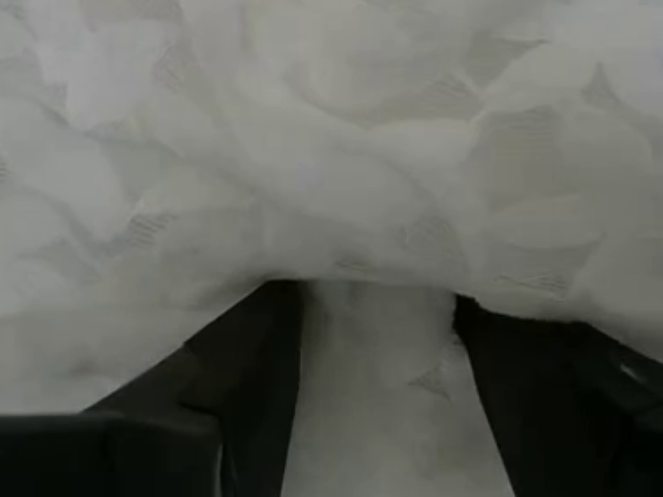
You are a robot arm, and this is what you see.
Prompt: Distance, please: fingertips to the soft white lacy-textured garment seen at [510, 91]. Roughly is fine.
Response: 5cm

